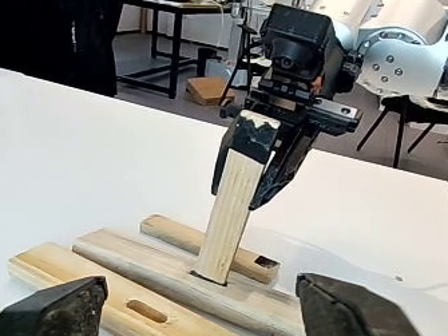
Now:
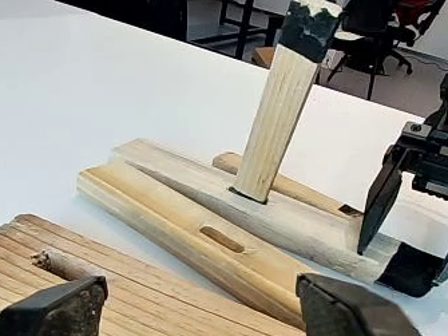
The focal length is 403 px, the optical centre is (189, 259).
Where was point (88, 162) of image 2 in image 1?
[20, 240]
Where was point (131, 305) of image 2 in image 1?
out of view
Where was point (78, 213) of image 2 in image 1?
[11, 297]
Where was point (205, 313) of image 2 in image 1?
out of view
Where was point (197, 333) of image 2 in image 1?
out of view
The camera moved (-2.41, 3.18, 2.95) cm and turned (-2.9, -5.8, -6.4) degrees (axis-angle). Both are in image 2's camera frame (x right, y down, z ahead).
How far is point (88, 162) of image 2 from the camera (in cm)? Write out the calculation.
Same point in image 1: (20, 240)
Lens distortion: small
Without the rotation = (20, 240) rotated by (2.9, 5.8, 6.4) degrees = (70, 205)
Parallax in y = 205 - 162 = 43 px
Pixels from centre = 205 - 259 = -54 px
Depth = (focal length * move down - pixels from centre * move ahead) / parallax = (403 * 3.18 - (-54) * 2.95) / 43 = (1281.54 - (-159.3)) / 43 = 1440.84 / 43 = 33.5 cm
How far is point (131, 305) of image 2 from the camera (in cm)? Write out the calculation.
Same point in image 1: out of view, so can't triangulate
Estimated depth ≈ 19.0 cm
